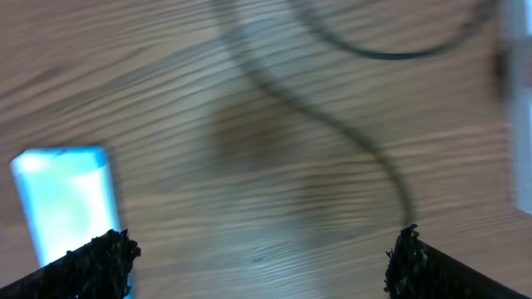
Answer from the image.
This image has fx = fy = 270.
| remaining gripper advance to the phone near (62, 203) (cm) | 12 |
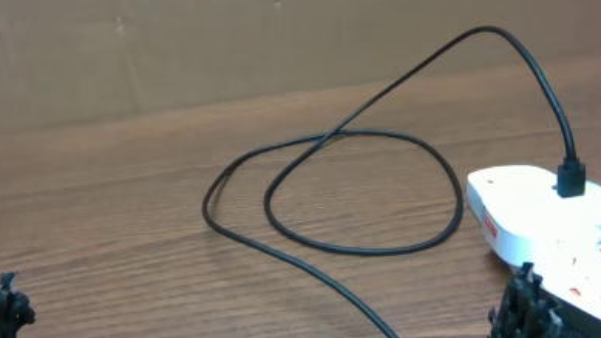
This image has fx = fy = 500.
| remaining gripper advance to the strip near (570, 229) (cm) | 16 |
